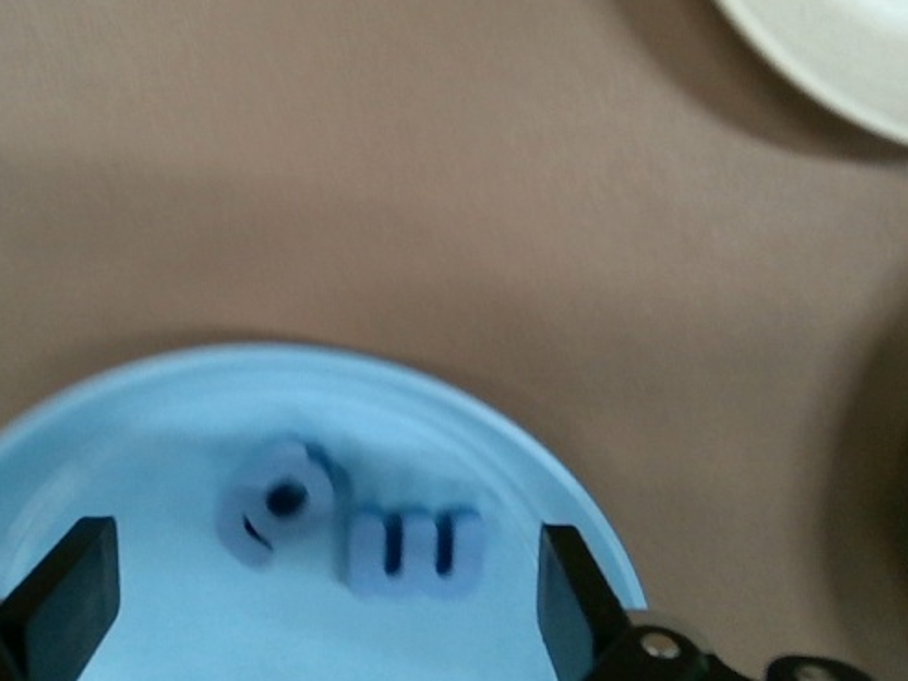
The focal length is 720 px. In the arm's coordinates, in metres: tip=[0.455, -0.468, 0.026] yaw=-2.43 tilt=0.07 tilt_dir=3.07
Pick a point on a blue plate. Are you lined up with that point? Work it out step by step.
Blue plate: at (215, 637)
Going straight down, the gripper lands at: (331, 513)
Error right in the image: about -0.033 m
Error up in the image: about -0.039 m
Image right, in the arm's axes = (cos(yaw), sin(yaw)) = (cos(-2.43), sin(-2.43)) = (-0.757, -0.653)
Image up, in the arm's axes = (-sin(yaw), cos(yaw)) = (0.653, -0.757)
Move = error right * image right + error up * image up = -0.033 * (-0.757, -0.653) + (-0.039) * (0.653, -0.757) = (0.000, 0.051) m
New position = tip + move = (0.455, -0.468) + (0.000, 0.051) = (0.455, -0.417) m
Length of the move = sqrt(0.000^2 + 0.051^2) = 0.051 m
Lined up (within 0.02 m)? 0.051 >= 0.02, so no
